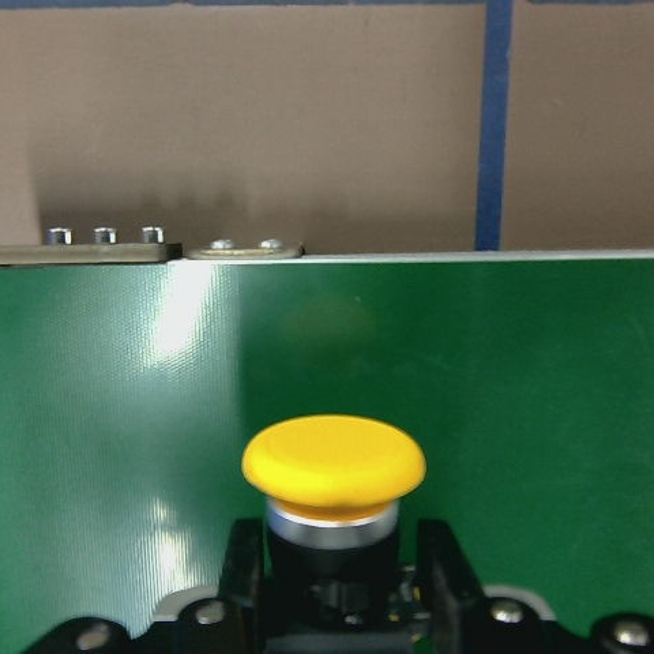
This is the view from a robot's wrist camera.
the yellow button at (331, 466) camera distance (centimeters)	13.3
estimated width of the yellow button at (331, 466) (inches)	1.6
